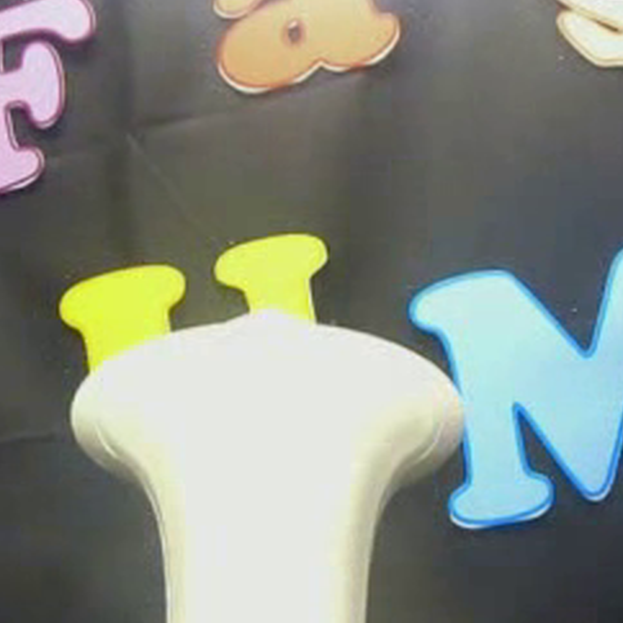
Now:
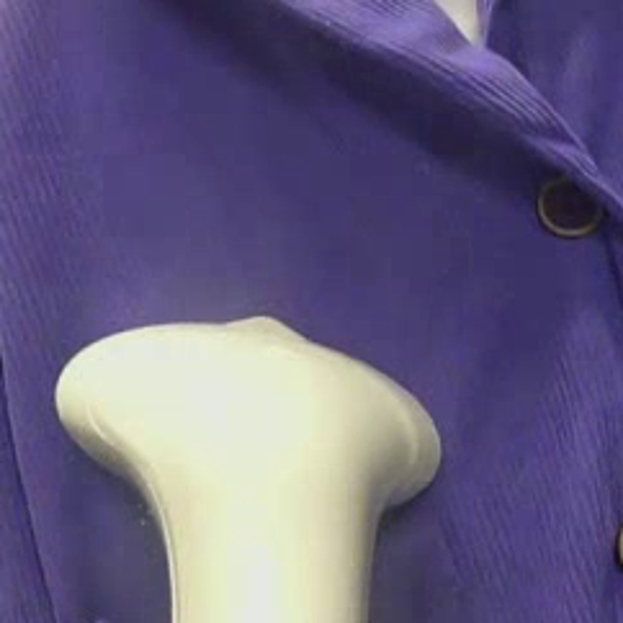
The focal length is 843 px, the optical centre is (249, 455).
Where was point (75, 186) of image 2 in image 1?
out of view
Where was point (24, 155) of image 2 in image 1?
out of view
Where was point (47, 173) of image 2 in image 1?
out of view
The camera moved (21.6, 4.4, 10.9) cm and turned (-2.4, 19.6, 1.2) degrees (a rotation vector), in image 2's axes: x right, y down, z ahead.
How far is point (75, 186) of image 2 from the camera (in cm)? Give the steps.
Same point in image 1: out of view, so can't triangulate
Depth by eye: about 25.5 cm
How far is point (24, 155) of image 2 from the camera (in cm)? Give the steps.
Same point in image 1: out of view, so can't triangulate
Depth by eye: about 25.3 cm
